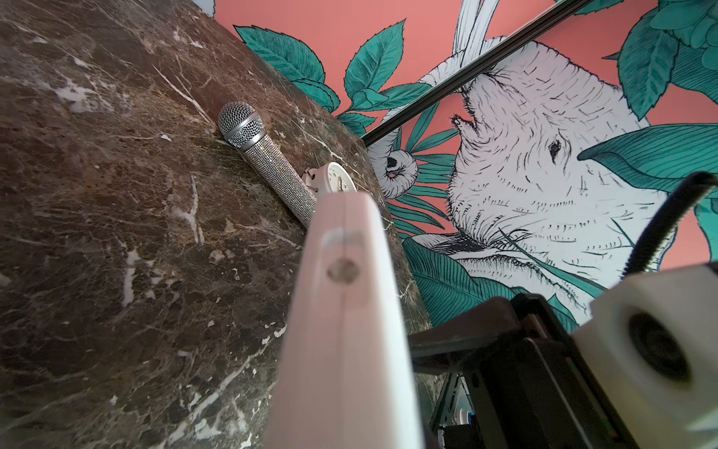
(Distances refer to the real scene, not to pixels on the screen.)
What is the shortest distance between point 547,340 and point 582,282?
69.7cm

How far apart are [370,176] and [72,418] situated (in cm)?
71.9

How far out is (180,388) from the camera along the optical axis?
0.185 meters

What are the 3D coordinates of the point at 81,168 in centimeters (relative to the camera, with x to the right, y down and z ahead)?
(-20.0, -3.3, 18.6)

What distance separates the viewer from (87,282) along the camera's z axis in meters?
0.165

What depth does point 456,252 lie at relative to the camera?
0.776 metres

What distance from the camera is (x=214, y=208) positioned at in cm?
26.8

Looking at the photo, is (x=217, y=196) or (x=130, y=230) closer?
(x=130, y=230)

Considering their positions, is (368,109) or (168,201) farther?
(368,109)

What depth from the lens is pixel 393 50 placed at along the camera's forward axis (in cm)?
64.8

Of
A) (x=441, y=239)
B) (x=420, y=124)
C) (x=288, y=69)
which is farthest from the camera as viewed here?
(x=420, y=124)

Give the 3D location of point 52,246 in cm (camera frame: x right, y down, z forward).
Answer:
(-18.8, 1.8, 15.8)

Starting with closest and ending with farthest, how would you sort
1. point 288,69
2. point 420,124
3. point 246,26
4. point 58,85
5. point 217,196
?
point 58,85 → point 217,196 → point 246,26 → point 288,69 → point 420,124

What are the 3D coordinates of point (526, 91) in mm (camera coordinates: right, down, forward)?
(505, -338, 725)

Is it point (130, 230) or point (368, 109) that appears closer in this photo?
point (130, 230)

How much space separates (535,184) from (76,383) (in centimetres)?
88.0

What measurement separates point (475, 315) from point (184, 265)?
22.9cm

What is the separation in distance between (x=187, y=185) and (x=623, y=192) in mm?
891

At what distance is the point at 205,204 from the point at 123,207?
0.225ft

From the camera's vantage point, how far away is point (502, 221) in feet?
2.373

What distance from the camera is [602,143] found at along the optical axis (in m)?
0.632

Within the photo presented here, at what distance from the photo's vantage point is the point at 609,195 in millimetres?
616

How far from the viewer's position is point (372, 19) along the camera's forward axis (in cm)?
55.3
